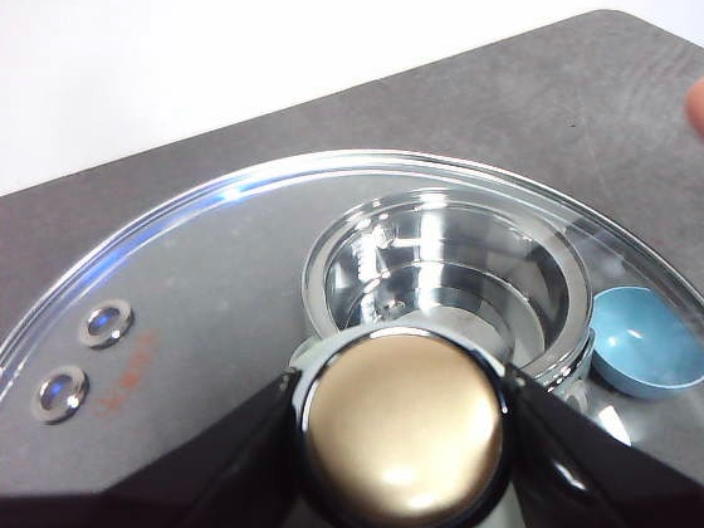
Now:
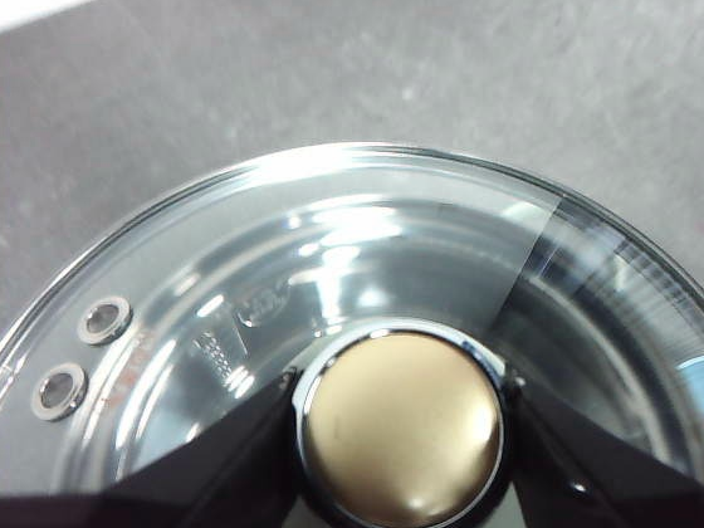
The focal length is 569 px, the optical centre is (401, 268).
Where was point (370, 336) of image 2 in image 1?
moved
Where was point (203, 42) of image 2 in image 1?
[346, 133]
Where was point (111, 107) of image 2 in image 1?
hidden
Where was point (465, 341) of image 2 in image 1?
moved
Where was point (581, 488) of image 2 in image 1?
on the gripper
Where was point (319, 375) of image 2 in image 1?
moved
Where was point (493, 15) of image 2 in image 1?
[530, 121]
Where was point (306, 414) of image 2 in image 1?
moved
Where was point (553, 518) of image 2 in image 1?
on the gripper
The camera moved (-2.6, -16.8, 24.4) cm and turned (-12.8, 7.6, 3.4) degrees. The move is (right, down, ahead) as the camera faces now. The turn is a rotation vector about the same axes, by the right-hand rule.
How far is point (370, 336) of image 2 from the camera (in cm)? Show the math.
Same point in image 1: it moved, so can't triangulate
Estimated depth ≈ 11.3 cm
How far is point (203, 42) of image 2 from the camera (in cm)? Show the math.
Same point in image 1: (346, 133)
Lens distortion: small
Without the rotation = (346, 133) rotated by (12.8, -7.6, -3.4) degrees = (247, -10)
Disparity in y = -10 - 42 = -52 px
Pixels from centre = -10 - 268 = -278 px
Depth = (focal length · move down - pixels from centre · move ahead) / disparity = (569 · (-16.8) - (-278) · 24.4) / (-52) = (-9559.2 - (-6783.2)) / (-52) = -2776 / (-52) = 53.4 cm
